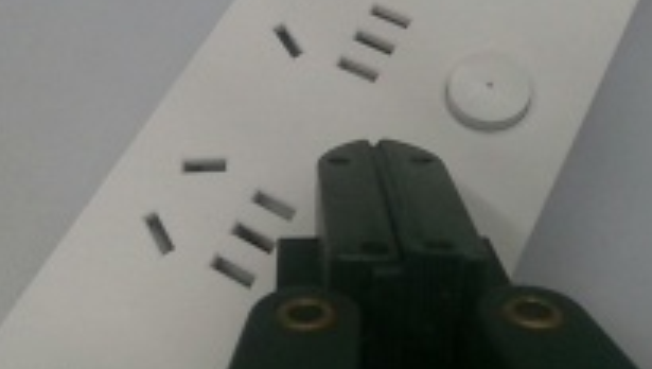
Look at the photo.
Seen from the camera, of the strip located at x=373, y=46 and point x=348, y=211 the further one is the strip located at x=373, y=46.
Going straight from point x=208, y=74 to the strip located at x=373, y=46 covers 3.1 centimetres.
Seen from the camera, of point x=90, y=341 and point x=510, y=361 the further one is point x=90, y=341.
